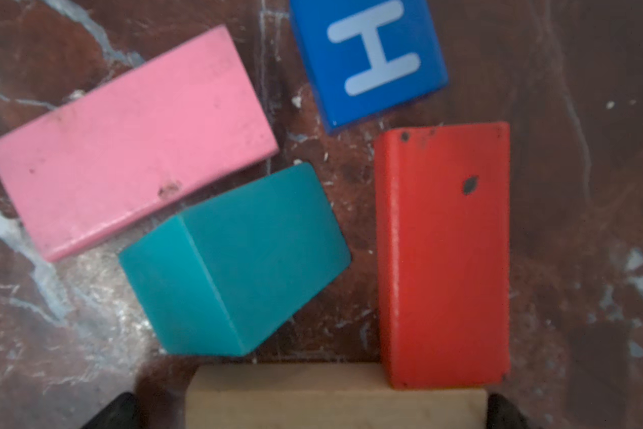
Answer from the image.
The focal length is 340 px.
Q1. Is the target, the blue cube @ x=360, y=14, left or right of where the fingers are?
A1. right

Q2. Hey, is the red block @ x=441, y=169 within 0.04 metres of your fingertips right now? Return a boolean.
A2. false

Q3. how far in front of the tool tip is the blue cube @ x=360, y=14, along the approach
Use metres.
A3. 0.026 metres

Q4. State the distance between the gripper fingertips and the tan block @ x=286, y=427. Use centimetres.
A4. 1.0 centimetres

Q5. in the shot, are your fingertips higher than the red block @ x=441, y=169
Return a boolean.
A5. false

